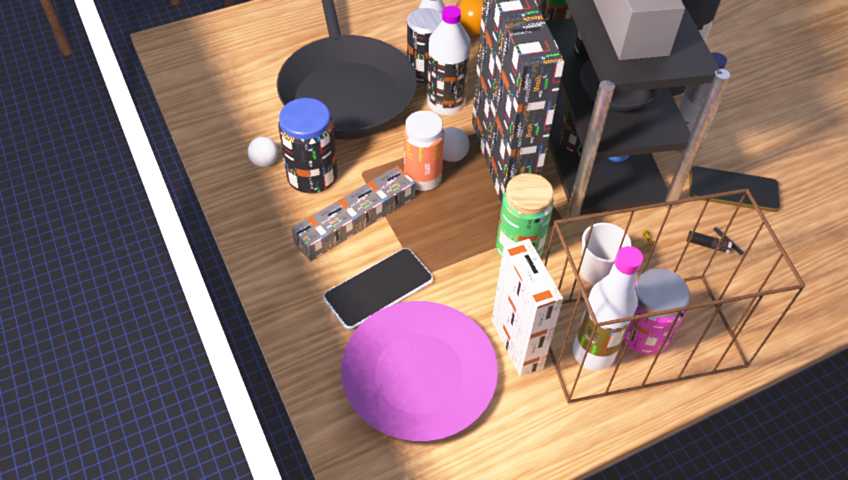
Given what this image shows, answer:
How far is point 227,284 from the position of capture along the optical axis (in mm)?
2039

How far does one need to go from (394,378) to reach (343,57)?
25.61 inches

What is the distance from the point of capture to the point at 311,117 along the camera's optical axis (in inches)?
48.64

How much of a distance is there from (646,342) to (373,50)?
0.720 m

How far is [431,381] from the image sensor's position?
112.9 centimetres

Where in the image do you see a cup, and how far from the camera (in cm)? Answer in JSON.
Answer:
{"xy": [602, 248], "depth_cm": 124.1}

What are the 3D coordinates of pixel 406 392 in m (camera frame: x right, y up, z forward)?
(-0.024, -0.206, 1.119)

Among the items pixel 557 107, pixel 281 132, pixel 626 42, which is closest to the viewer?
pixel 626 42

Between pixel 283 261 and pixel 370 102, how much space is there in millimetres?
359

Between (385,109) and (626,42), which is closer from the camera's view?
(626,42)

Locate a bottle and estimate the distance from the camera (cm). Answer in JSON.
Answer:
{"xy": [606, 307], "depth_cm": 103.4}

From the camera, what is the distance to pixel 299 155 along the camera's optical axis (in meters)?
1.250

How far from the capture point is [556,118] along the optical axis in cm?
142.0

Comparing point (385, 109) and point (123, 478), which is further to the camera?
point (123, 478)

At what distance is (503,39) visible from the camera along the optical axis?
3.789 feet

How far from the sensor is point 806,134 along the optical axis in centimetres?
143.0

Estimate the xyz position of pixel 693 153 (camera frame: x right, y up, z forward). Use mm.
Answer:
(397, 127, 1220)

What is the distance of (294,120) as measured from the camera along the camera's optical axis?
1231 mm

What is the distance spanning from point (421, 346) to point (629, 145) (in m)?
0.420
